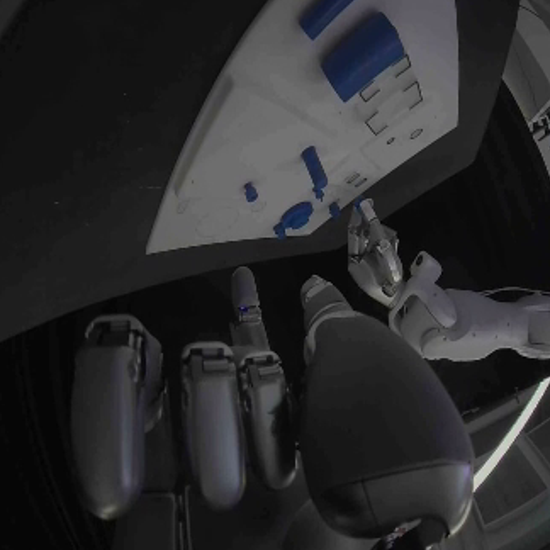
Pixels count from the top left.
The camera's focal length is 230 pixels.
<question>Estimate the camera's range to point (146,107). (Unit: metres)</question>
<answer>Approximately 0.144 metres</answer>
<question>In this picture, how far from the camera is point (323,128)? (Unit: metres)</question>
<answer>Approximately 0.230 metres</answer>
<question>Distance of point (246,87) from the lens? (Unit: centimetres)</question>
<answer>Approximately 15.4 centimetres</answer>
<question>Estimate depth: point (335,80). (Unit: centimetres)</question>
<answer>Approximately 15.4 centimetres</answer>
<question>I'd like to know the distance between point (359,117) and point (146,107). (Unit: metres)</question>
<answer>Approximately 0.217 metres</answer>
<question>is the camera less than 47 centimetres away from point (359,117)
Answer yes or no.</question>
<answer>Yes</answer>
